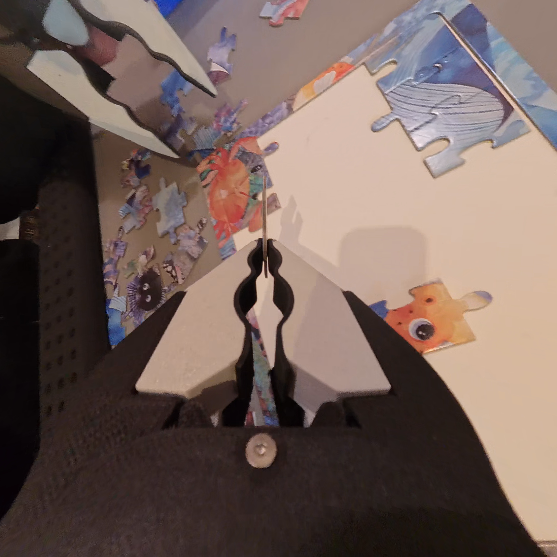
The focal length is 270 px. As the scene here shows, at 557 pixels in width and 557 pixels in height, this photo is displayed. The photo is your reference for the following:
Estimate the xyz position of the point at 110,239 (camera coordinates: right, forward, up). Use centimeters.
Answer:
(-18.8, 28.4, 4.4)

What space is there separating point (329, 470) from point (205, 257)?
0.643 ft

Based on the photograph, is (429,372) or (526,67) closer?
(429,372)

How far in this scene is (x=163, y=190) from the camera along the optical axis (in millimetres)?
257

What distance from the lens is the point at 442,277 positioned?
5.93 inches

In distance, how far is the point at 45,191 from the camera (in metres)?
0.32

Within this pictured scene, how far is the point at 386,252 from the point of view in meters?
0.16

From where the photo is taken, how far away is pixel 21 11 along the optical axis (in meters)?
0.14

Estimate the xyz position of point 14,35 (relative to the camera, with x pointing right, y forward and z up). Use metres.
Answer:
(-0.162, 0.147, 0.149)

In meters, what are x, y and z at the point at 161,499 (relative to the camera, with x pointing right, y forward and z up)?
(-0.019, 0.044, -0.036)

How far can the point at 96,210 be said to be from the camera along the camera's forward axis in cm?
30.0

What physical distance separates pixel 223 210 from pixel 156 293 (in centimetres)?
10.0

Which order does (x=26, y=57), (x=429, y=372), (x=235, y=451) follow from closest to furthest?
(x=235, y=451) < (x=429, y=372) < (x=26, y=57)

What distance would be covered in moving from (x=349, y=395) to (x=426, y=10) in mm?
241

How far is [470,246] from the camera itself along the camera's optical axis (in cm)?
14.7

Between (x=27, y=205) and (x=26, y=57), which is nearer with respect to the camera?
(x=26, y=57)

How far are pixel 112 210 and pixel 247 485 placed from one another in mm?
326

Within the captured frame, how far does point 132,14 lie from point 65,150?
0.23 m

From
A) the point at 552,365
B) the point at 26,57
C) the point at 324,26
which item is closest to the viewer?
the point at 552,365

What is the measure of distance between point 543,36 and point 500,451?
21.3cm

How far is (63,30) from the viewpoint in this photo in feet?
0.55

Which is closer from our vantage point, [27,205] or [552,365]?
[552,365]

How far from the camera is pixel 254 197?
0.21 metres
